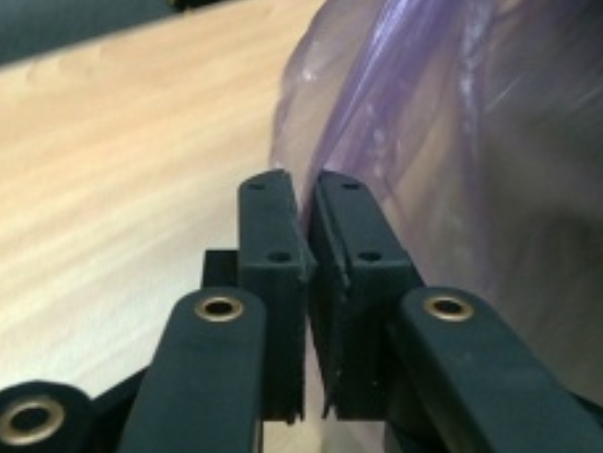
Checking: how far is the spot at pixel (251,159) from the spot at pixel (143,22)?
1) 1324 mm 2) 2975 mm 3) 1985 mm 4) 4461 mm
=> 1)
Depth ordering question: the spot at pixel (67,275) in front of the spot at pixel (56,46) relative to the camera?
1) Yes 2) No
=> 1)
Need depth of the spot at pixel (69,11) from the camera.
1) 144 mm 2) 1413 mm 3) 660 mm 4) 308 mm
=> 2)
Which of the spot at pixel (143,22) and the spot at pixel (251,159) is the camera farther from?
1) the spot at pixel (143,22) 2) the spot at pixel (251,159)
=> 1)
Can you estimate how far the spot at pixel (56,46) is from the spot at pixel (67,275)?
1) 1277 mm 2) 2204 mm 3) 3805 mm
=> 1)
How far does the spot at pixel (430,391) lie from the point of view of this shot?
1) 109 mm 2) 68 mm
=> 2)
Give me the depth of the spot at pixel (296,312).
1) 83 mm 2) 50 mm
=> 1)
